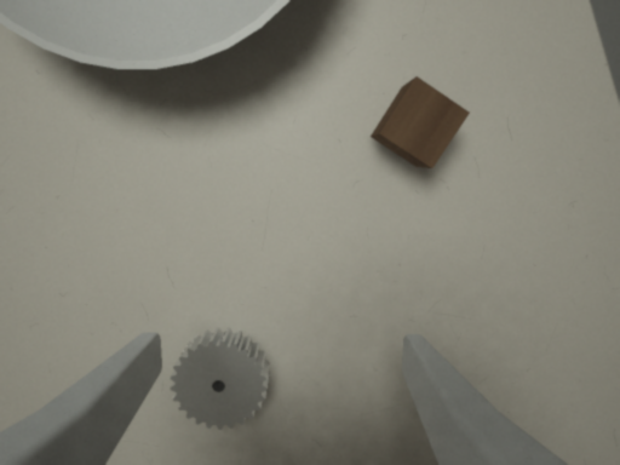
The gripper should point straight at the gear at (x=224, y=365). How far must it move in each in-plane direction? Report lengths in cm.
left: 3.2 cm, down: 3.1 cm

How far to the side of the end effector does the cube at (x=419, y=124) lie? Report lengths in cm.
right: 5.8 cm

What would it take, sideways and vertically, for the arm to point at the spot at pixel (x=463, y=251)? Report lengths in cm.
right: 9.2 cm, up: 2.4 cm

What's the depth to the cube at (x=419, y=124)? Report lengths in cm.
17.8 cm

